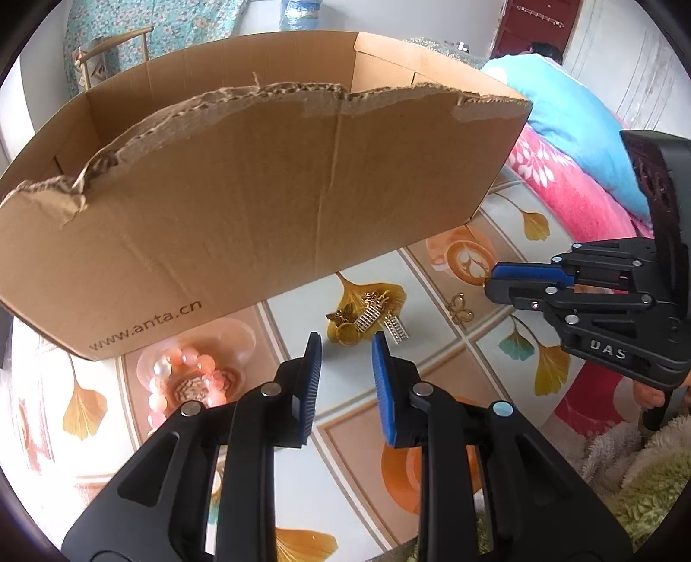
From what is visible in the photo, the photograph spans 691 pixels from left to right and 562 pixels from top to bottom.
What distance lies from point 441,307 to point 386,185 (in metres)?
0.083

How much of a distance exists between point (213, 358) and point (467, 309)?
0.497 ft

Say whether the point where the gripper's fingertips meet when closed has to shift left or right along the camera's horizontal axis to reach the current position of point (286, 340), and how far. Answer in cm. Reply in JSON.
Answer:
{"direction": "left", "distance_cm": 3.2}

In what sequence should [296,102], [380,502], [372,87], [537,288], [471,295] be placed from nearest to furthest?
1. [296,102]
2. [380,502]
3. [537,288]
4. [471,295]
5. [372,87]

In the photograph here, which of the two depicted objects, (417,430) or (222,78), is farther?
(222,78)

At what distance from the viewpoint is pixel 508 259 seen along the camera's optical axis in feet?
0.613

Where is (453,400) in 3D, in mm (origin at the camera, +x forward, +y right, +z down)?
(70, 32, 38)

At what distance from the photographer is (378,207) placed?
12.5 cm

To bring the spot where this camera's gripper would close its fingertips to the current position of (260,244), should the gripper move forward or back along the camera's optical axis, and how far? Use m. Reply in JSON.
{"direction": "back", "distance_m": 0.026}

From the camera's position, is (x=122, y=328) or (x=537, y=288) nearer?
(x=122, y=328)

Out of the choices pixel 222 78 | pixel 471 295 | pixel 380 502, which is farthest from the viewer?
pixel 222 78

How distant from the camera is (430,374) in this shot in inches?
5.14

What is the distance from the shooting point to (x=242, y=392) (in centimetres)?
11.4

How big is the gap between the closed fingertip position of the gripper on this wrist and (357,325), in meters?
0.015

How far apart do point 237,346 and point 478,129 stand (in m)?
0.167

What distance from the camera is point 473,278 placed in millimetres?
171

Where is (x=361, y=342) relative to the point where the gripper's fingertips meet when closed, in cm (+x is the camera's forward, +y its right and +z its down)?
(0.7, 0.7, 0.1)

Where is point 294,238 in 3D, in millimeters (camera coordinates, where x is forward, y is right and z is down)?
(113, -23, -16)

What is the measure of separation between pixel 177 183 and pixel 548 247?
27.5cm

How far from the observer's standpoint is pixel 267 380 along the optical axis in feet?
0.392

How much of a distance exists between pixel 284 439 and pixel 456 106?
0.443 feet

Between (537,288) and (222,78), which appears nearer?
(537,288)

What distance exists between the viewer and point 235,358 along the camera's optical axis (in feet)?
0.403

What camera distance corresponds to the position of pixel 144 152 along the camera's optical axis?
4.8 centimetres

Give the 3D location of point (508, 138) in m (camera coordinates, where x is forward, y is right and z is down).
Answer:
(0.126, 0.099, -0.085)

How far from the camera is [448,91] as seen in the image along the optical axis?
79 millimetres
